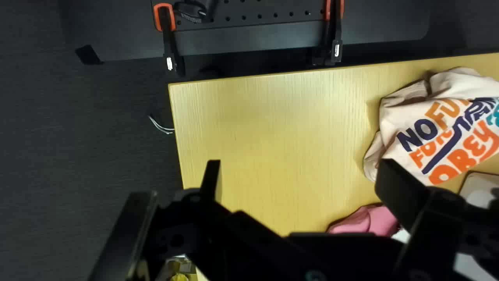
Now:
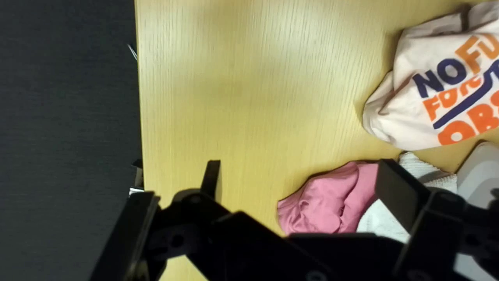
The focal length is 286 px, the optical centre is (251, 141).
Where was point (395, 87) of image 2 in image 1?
[385, 143]
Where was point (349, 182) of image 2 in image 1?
[363, 226]
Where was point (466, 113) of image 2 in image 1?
[446, 158]
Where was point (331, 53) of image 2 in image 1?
[328, 125]
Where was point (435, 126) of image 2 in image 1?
[423, 172]
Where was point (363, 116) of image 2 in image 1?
[364, 169]
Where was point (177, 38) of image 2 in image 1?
[208, 135]
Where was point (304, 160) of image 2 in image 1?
[322, 211]
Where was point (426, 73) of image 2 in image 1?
[407, 131]
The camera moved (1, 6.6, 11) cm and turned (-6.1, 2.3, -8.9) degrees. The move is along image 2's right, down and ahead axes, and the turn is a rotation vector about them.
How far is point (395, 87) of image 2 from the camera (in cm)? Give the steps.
In image 1: (385, 143)
Lens distortion: small
Without the rotation = (385, 143) rotated by (6.1, -2.3, 8.9) degrees = (372, 132)
Shift in y = 132 - 87 = 45 px
Pixels from centre = 132 - 141 = -9 px
Depth = (focal length * move down - pixels from centre * move ahead) / shift = (286 * 6.6 - (-9) * 11) / 45 = (1887.6 - (-99)) / 45 = 1986.6 / 45 = 44.1 cm
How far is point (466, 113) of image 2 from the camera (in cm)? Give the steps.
In image 1: (446, 158)
Lens distortion: small
Without the rotation = (446, 158) rotated by (6.1, -2.3, 8.9) degrees = (426, 156)
Shift in y = 156 - 113 = 43 px
Pixels from centre = 156 - 141 = 15 px
Depth = (focal length * move down - pixels from centre * move ahead) / shift = (286 * 6.6 - 15 * 11) / 43 = (1887.6 - 165) / 43 = 1722.6 / 43 = 40.1 cm
